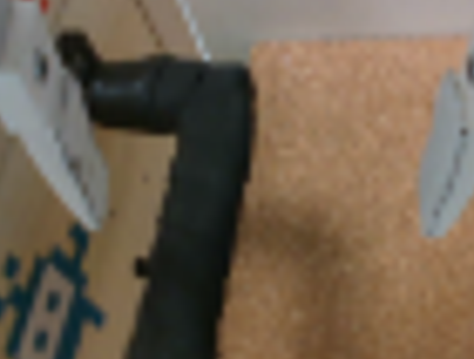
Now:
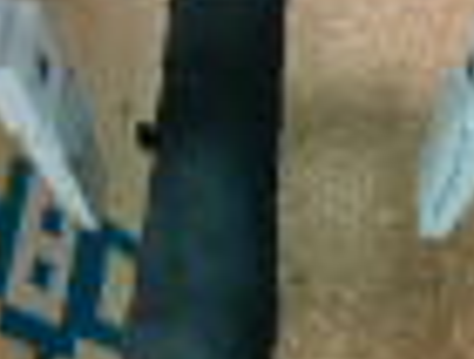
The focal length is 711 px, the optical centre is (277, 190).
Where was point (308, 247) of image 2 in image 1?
[234, 330]
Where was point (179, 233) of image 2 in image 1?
[153, 347]
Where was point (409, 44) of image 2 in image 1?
[337, 181]
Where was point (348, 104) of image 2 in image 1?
[283, 221]
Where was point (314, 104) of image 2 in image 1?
[257, 216]
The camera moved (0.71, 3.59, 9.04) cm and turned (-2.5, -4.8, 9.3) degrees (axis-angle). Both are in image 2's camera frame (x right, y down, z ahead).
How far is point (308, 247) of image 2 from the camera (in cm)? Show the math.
Match in image 1: (234, 330)
Lens distortion: small
Without the rotation = (234, 330) rotated by (2.5, 4.8, -9.3) degrees = (314, 298)
Shift in y = 298 - 247 = 51 px
Pixels from centre = 298 - 190 = 108 px
Depth = (focal length * move down - pixels from centre * move ahead) / shift = (711 * 3.59 - 108 * 9.04) / 51 = (2552.49 - 976.32) / 51 = 1576.17 / 51 = 30.9 cm
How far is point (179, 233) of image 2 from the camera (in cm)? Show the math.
Match in image 1: (153, 347)
Lens distortion: small
Without the rotation = (153, 347) rotated by (2.5, 4.8, -9.3) degrees = (238, 326)
Shift in y = 326 - 233 = 93 px
Pixels from centre = 326 - 190 = 136 px
Depth = (focal length * move down - pixels from centre * move ahead) / shift = (711 * 3.59 - 136 * 9.04) / 93 = (2552.49 - 1229.44) / 93 = 1323.05 / 93 = 14.2 cm
